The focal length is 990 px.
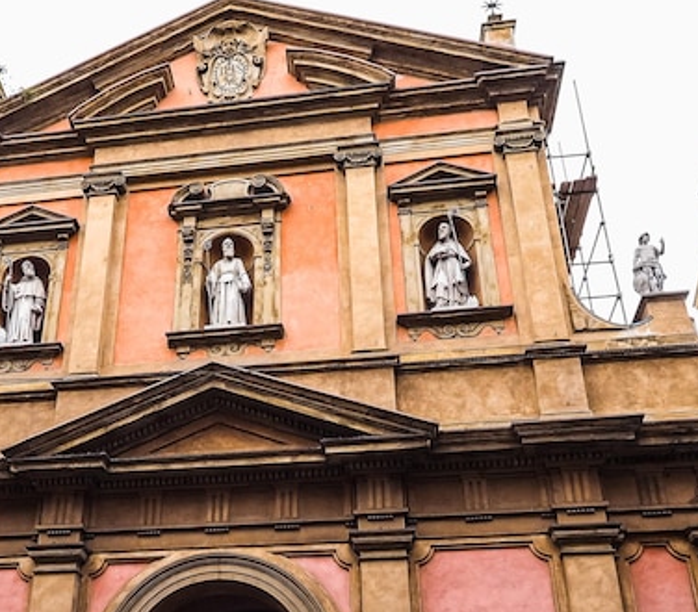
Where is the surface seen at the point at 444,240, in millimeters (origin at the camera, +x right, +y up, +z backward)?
(1238, 854, -13227)

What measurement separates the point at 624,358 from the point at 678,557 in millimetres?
2408

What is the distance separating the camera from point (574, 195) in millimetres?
16319

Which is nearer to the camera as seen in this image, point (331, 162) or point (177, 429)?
point (177, 429)

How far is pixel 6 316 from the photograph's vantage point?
1360 centimetres

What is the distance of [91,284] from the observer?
43.6 ft

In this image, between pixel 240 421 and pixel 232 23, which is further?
pixel 232 23

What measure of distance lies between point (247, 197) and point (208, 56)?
3.02m

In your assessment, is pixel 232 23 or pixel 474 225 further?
pixel 232 23

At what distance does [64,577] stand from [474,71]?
8981 mm

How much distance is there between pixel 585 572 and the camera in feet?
34.1

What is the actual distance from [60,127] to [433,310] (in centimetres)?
682

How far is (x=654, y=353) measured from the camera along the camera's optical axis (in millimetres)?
11835

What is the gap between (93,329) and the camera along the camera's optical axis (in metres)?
12.9

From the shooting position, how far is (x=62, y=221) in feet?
46.2

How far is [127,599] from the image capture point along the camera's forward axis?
10756 millimetres

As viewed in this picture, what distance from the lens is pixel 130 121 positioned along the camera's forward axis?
48.3ft

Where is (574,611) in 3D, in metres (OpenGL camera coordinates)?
(2.30, -3.12, -10.20)

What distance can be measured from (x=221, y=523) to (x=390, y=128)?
633 centimetres

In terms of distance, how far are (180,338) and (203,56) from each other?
5149 millimetres

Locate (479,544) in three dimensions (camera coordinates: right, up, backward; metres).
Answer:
(1.42, -2.59, -10.80)
